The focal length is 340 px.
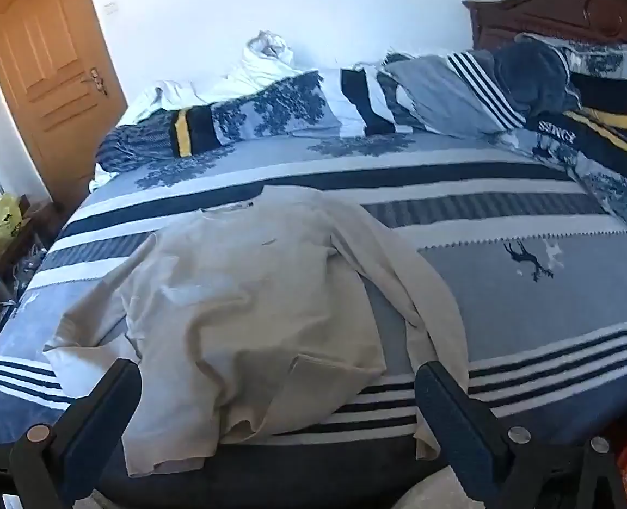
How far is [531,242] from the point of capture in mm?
558

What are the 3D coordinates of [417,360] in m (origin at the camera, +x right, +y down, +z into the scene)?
(0.141, 0.140, 0.417)

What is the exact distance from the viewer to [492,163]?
31.51 inches

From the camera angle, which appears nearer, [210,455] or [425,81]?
[210,455]

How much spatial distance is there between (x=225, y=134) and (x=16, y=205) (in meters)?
1.26

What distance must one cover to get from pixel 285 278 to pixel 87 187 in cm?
242.3

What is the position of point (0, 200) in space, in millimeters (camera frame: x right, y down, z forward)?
(-1588, -302, 1132)

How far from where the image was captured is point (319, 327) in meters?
0.44

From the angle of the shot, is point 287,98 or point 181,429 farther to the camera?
point 287,98

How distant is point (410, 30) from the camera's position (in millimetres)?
1690

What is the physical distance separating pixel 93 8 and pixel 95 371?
2.21 metres

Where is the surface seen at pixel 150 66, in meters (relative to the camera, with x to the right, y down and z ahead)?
(-0.985, -1.203, 1.669)

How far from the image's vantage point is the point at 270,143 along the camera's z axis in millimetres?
1064

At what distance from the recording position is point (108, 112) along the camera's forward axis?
1814mm

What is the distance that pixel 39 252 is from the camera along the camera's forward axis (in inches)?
57.32

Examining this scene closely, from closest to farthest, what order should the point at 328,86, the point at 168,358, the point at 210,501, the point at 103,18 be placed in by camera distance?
the point at 210,501 < the point at 168,358 < the point at 328,86 < the point at 103,18

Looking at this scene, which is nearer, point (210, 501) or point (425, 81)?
point (210, 501)

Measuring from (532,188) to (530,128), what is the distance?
10.74 inches

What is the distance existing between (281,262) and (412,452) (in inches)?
14.78

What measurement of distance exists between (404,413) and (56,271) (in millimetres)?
883

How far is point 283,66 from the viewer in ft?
3.88

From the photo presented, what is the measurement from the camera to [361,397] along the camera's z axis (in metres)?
0.39

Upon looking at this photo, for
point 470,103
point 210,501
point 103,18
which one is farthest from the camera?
point 103,18
